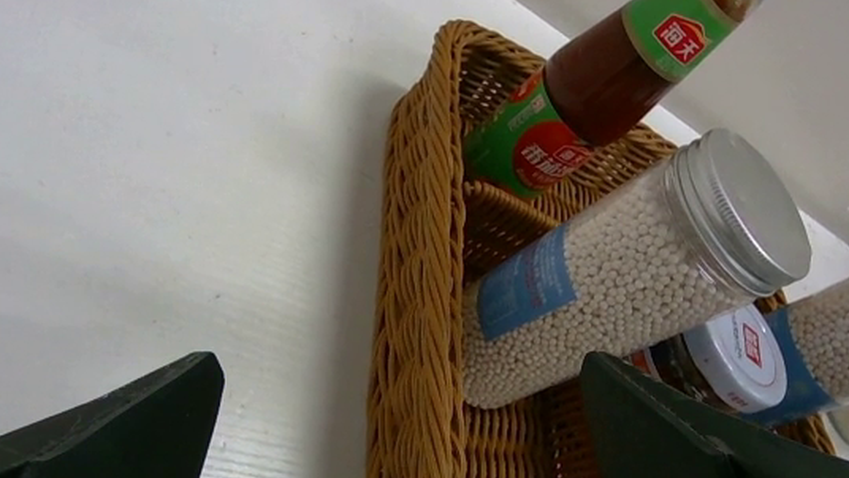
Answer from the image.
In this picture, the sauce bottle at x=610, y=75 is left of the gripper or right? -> right
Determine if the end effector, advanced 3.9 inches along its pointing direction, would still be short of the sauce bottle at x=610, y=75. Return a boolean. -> true
